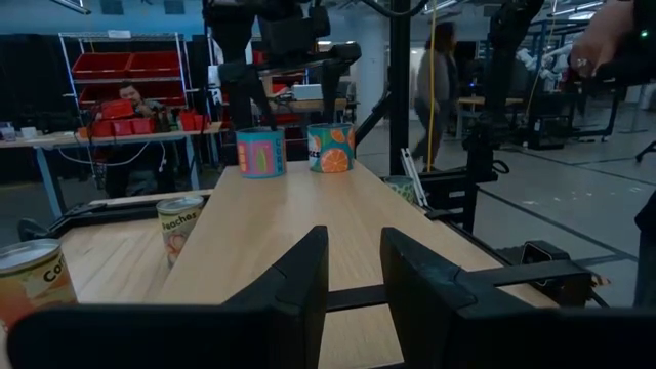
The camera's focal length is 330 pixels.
### depth from camera for the can at 35,277
a) 35 centimetres
b) 23 centimetres
a

### the move, not forward, that aims the claw at the lid at 22,252?
a) 35 centimetres left / 14 centimetres up
b) 35 centimetres left / 14 centimetres down
c) 35 centimetres right / 14 centimetres up
d) 35 centimetres right / 14 centimetres down
b

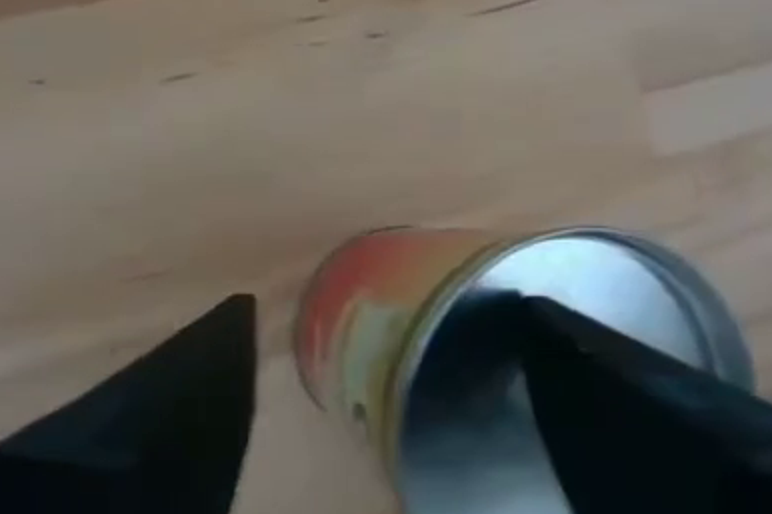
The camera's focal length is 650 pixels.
### depth from camera for the can
a) 21 centimetres
b) 10 centimetres
b

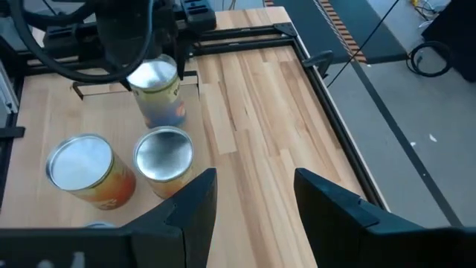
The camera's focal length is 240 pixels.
### depth from camera for the labelled can at 88,172
a) 101 centimetres
b) 52 centimetres
c) 14 centimetres
d) 26 centimetres
d

